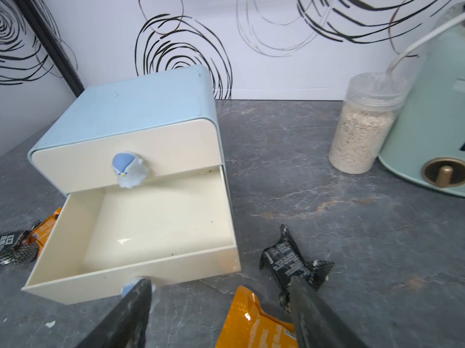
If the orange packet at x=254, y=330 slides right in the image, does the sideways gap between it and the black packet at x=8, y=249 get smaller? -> no
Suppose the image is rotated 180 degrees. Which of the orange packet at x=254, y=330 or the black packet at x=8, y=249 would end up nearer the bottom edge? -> the black packet
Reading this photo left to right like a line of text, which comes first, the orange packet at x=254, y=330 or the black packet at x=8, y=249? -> the black packet
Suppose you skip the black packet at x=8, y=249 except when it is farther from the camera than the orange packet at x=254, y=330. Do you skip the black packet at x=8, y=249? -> no
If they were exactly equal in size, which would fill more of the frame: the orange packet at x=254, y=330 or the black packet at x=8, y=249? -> the orange packet
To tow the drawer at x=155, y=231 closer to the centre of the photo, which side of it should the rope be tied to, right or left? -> right
